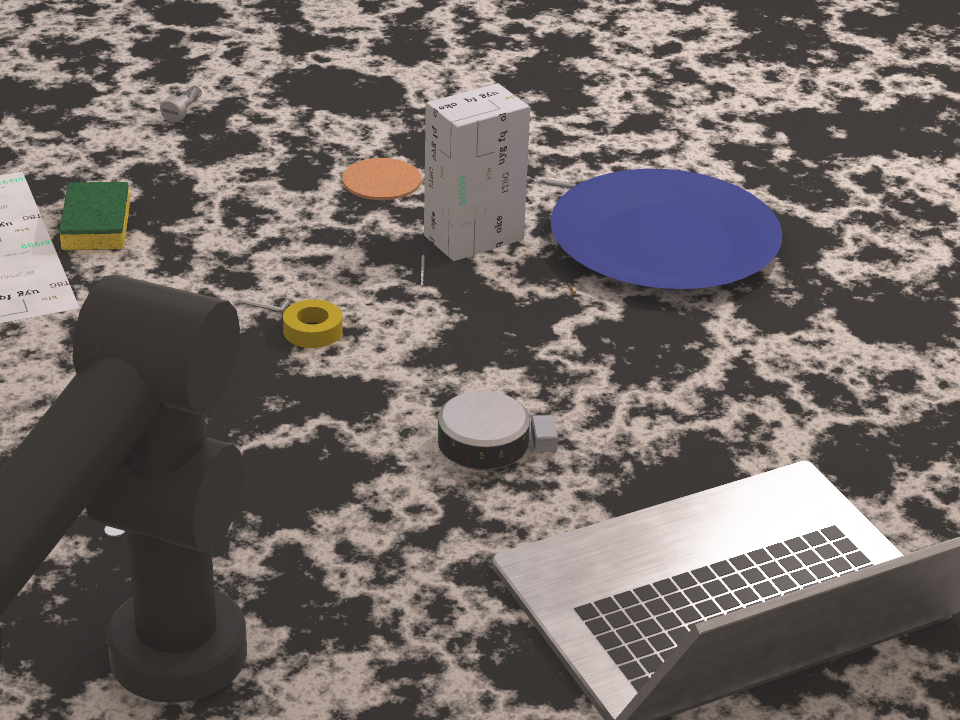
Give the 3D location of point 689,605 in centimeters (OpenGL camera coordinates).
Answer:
(17.6, -20.6, -164.7)

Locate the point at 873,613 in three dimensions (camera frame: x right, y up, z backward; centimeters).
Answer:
(30.6, -19.7, -152.6)

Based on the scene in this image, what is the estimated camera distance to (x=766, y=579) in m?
1.677

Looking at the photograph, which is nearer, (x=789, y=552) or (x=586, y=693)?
(x=586, y=693)

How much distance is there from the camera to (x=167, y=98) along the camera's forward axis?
232.4cm

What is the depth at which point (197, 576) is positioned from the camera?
4.979ft

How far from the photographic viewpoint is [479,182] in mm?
2062

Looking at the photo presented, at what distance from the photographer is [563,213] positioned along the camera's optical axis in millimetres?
2154

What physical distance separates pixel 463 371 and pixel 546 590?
341mm

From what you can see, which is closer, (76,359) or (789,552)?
(76,359)

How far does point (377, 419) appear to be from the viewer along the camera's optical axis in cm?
186.7

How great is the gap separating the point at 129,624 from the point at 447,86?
41.21 inches

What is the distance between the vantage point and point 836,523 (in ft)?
5.711

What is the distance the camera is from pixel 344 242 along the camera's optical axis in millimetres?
2126

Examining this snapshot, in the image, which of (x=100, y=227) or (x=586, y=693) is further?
(x=100, y=227)

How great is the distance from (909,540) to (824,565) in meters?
0.100

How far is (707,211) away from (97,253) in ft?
2.199
